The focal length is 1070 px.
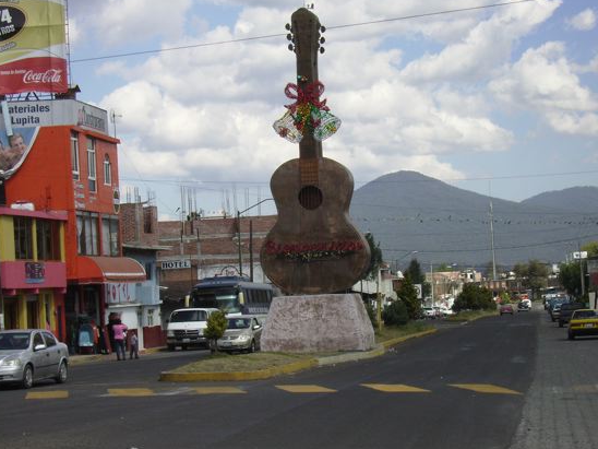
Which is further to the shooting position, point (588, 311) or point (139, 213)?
point (139, 213)

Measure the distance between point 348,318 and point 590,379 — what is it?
1174 centimetres

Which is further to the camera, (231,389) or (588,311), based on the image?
(588,311)

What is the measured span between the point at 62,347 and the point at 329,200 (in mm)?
10416

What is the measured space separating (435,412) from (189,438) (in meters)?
4.54

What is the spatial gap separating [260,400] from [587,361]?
13.8 m

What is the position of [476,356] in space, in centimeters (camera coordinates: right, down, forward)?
(557, 415, 3362)

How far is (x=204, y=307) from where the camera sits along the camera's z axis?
53829 millimetres

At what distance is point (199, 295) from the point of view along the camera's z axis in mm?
54262

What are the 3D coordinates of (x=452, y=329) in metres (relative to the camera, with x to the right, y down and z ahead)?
(10.09, 6.89, 70.42)

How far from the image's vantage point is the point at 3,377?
966 inches

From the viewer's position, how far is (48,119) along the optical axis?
51.9 metres

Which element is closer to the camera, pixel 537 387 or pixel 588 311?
pixel 537 387

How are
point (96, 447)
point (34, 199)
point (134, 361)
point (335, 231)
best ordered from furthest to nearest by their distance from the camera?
point (34, 199) > point (134, 361) > point (335, 231) > point (96, 447)

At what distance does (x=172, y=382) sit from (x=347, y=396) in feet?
21.2

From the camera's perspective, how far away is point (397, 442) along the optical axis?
525 inches

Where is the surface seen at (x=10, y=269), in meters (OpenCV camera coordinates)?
(-11.92, 1.85, 44.20)

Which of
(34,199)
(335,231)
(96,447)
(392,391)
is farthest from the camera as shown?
(34,199)

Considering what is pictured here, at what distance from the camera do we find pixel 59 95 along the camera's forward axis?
2079 inches

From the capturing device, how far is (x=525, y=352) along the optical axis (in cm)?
3621

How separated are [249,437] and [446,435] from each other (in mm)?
2586

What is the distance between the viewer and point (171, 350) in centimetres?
5376

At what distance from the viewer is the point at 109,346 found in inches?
2032
